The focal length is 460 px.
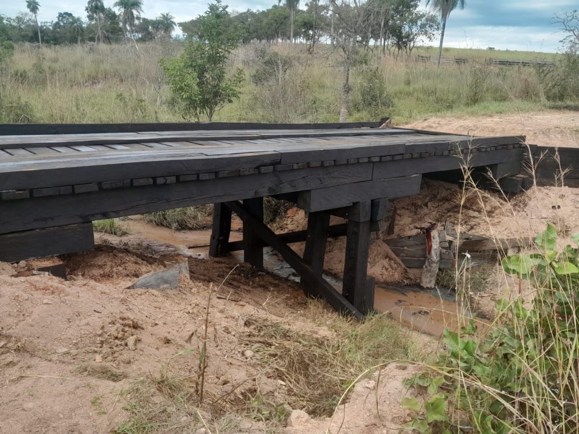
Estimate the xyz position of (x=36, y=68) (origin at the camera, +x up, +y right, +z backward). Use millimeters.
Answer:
(4496, -7664, -13992)

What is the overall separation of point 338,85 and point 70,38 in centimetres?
3061

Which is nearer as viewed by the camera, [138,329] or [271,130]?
[138,329]

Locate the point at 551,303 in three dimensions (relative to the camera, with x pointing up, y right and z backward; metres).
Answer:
(-0.38, 1.15, -2.02)

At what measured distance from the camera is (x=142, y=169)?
10.1 feet

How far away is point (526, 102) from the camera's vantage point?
11477 millimetres

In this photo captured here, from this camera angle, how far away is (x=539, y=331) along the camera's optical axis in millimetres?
1831

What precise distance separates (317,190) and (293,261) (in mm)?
1318

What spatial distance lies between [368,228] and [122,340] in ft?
10.4

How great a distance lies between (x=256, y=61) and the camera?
16.2 meters

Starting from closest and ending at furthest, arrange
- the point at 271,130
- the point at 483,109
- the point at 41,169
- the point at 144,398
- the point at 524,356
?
the point at 524,356, the point at 144,398, the point at 41,169, the point at 271,130, the point at 483,109

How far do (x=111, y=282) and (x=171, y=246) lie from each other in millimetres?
3872

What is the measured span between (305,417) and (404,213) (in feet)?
19.0

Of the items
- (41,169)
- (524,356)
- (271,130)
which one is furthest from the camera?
(271,130)

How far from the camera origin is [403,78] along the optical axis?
48.8ft

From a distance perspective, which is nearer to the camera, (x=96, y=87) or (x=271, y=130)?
(x=271, y=130)

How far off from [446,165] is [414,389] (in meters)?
4.22

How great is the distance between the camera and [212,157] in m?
3.44

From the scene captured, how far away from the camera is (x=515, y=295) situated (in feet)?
8.64

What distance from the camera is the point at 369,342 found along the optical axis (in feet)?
12.1

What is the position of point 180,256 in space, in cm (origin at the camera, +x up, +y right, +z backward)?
(-51, -139, -587)

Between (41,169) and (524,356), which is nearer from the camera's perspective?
(524,356)

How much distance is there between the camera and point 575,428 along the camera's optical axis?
157 cm
